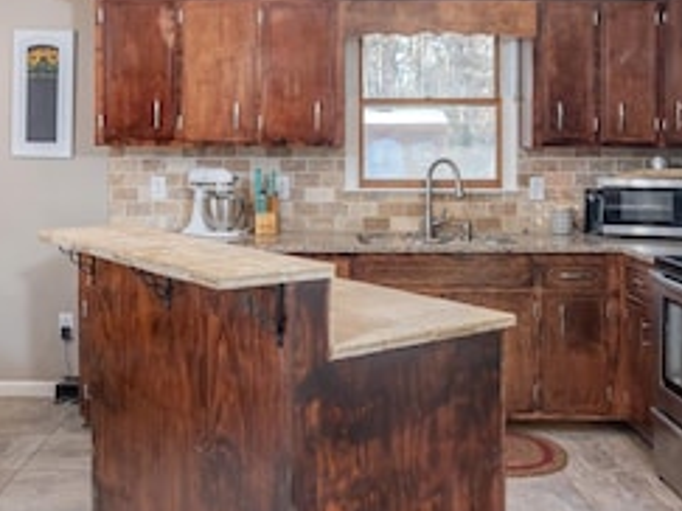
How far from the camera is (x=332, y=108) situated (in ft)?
15.7

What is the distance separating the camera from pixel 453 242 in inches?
189

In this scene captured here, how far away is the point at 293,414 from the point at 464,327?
501 mm

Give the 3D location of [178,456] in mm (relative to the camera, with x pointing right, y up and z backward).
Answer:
(-420, -512, -2406)

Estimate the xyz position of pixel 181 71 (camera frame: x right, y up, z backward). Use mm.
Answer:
(-807, 920, -4688)

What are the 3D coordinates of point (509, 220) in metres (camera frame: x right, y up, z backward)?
(0.88, 0.19, -5.29)

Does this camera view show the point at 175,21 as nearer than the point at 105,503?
No

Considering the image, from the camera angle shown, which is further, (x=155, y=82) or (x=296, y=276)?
(x=155, y=82)

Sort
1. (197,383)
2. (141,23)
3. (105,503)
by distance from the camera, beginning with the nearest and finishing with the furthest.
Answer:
1. (197,383)
2. (105,503)
3. (141,23)

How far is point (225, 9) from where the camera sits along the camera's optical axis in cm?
469

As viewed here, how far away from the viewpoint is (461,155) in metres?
5.30

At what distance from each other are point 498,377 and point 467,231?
283 cm

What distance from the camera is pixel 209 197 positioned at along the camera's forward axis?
478 cm

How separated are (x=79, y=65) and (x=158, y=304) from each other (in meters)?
3.00

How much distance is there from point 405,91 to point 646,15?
124 centimetres

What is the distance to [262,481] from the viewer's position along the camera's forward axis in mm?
2060

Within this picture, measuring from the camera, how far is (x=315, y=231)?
5.16 m

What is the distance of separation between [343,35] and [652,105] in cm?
156

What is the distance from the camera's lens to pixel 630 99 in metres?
4.95

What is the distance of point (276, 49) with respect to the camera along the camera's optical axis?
4.73 metres

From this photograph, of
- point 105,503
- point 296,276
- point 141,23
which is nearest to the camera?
point 296,276

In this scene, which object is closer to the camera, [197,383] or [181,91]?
[197,383]

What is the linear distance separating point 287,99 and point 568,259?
1542 millimetres
